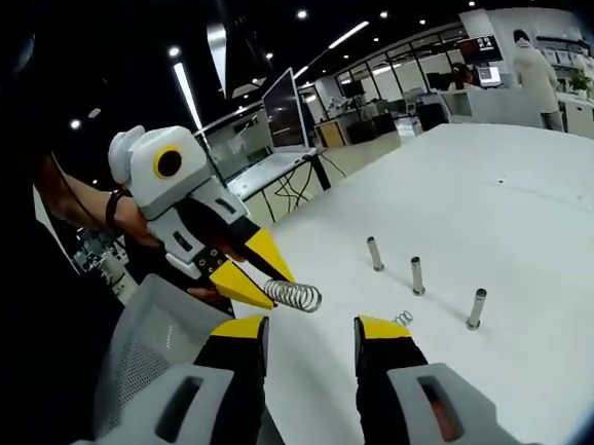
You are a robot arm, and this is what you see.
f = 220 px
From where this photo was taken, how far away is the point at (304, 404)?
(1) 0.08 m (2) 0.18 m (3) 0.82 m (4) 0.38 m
2
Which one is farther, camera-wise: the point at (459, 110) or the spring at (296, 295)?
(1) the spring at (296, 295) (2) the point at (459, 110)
2
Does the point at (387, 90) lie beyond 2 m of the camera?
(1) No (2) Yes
2
